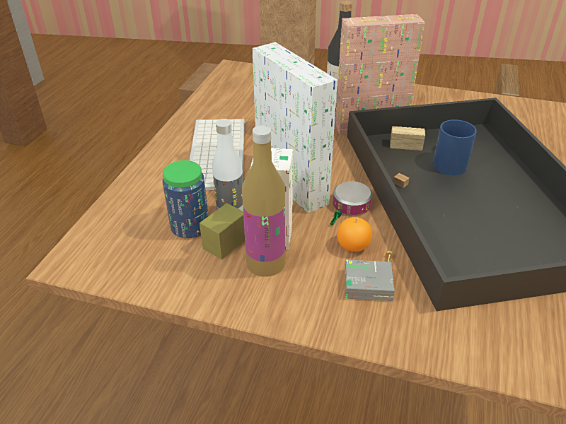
What is the depth value of the box at [377, 63]?
1. 270.7 cm 2. 66.1 cm 3. 133.7 cm 4. 32.6 cm
Answer: 3
Estimate the camera's range to the jar at [185, 198].
1. 26.9 cm 2. 13.6 cm 3. 53.6 cm 4. 106.5 cm
Answer: 4
How far does the camera sit from point [224, 191]?
1. 53.2 cm 2. 488.9 cm 3. 111.5 cm 4. 233.4 cm
Answer: 3
